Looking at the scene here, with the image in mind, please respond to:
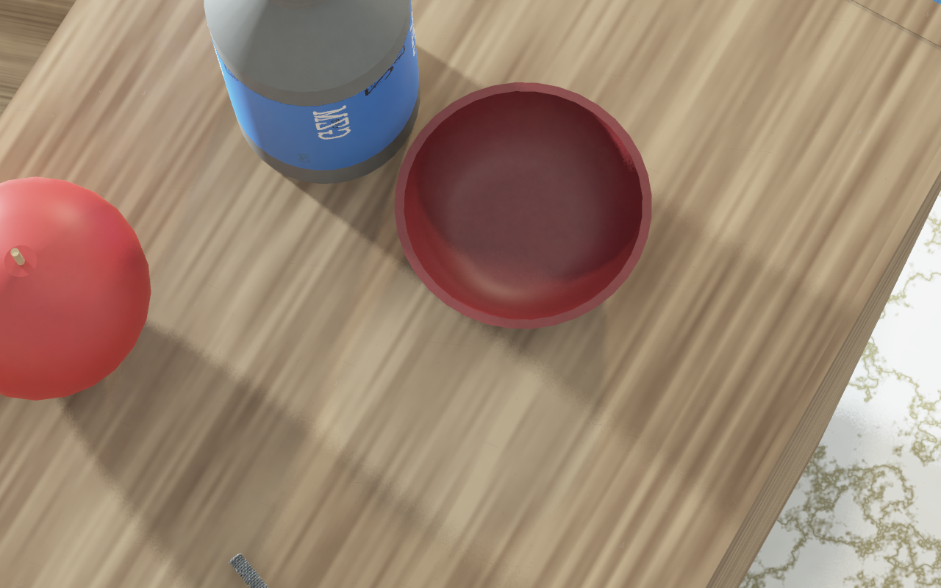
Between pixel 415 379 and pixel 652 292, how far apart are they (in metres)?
0.08

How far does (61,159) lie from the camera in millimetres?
931

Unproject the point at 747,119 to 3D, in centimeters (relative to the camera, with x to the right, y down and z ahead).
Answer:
(9.0, -5.7, 93.0)

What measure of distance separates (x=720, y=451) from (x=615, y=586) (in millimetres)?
55

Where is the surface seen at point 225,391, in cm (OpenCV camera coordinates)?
(-7.8, 3.1, 91.0)

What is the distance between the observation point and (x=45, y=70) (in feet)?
3.08

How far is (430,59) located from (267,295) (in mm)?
96

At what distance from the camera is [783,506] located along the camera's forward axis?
4.881 ft

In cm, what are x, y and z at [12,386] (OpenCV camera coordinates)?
(-14.0, 2.8, 87.0)

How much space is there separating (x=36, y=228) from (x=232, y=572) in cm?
12.6

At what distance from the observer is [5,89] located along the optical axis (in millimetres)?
1503

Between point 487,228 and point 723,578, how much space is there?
0.21 m

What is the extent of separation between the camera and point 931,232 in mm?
1572

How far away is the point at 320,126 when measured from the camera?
0.87 meters

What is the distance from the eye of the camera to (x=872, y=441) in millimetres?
1543

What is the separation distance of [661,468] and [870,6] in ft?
0.56

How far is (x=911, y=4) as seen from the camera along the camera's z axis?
93.9 centimetres

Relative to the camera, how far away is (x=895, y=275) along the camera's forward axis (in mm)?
1102
